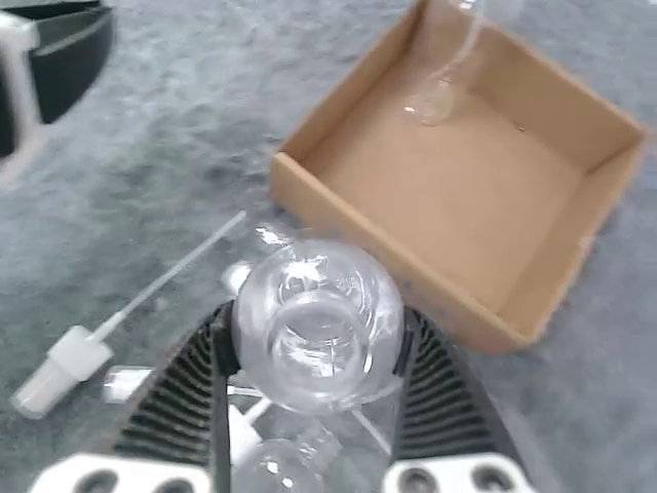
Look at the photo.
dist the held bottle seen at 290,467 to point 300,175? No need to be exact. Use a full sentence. distance from the held bottle seen at 290,467 to point 300,175 is roughly 15 centimetres
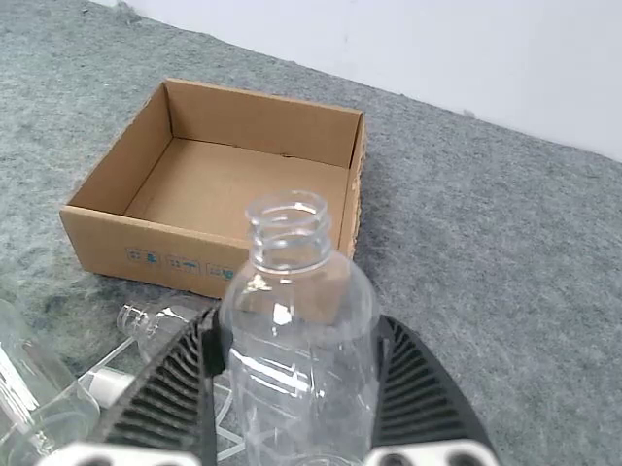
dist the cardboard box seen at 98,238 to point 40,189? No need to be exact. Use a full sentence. distance from the cardboard box seen at 98,238 to point 40,189 is roughly 11 centimetres
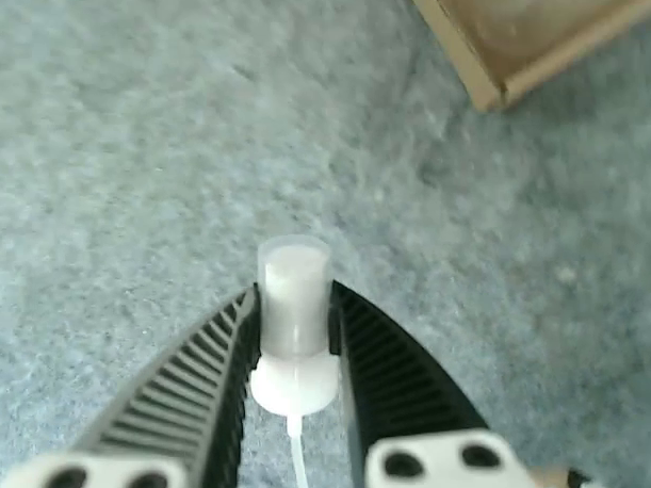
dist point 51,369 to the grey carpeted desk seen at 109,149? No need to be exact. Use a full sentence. distance from point 51,369 to the grey carpeted desk seen at 109,149 is roughly 13 centimetres
